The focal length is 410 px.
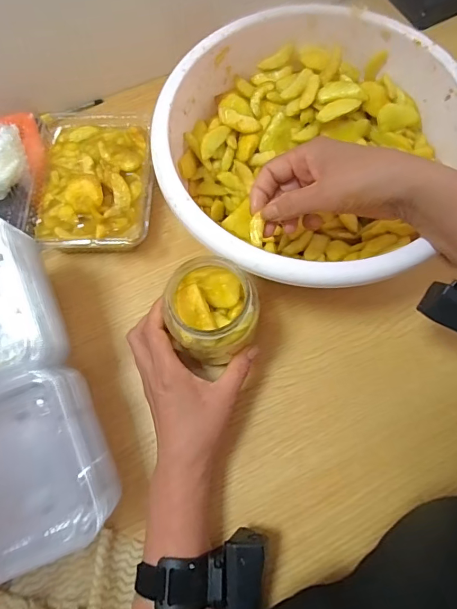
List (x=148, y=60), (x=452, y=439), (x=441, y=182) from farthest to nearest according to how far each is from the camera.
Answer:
(x=148, y=60), (x=452, y=439), (x=441, y=182)

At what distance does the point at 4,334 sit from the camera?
367 millimetres

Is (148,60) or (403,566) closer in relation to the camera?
(403,566)

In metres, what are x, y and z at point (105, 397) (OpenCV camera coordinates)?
(-0.123, 0.092, 0.419)

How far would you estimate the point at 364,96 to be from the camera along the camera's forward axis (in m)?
0.414

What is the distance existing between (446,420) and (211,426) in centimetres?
22.8

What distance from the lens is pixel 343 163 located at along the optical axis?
29.8 centimetres

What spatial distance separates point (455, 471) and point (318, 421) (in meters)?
0.131

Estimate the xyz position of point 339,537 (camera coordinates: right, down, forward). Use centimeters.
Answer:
(9.9, 20.8, 38.2)

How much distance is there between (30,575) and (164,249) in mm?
328

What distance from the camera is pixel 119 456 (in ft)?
1.334

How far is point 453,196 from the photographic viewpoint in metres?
0.276

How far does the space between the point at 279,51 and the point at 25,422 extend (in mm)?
442

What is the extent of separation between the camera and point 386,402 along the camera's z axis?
0.410 metres

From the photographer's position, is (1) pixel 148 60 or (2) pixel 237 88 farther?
(1) pixel 148 60

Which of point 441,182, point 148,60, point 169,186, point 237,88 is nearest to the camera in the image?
point 441,182

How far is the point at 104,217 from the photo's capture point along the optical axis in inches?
17.03

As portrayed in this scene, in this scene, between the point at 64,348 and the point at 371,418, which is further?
the point at 371,418

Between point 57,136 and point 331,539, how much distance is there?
19.95 inches

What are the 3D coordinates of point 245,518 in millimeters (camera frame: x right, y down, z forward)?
(15, 193, 386)

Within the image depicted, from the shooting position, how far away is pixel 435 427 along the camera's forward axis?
0.401 m

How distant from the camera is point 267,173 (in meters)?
0.340

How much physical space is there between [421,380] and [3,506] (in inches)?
15.05
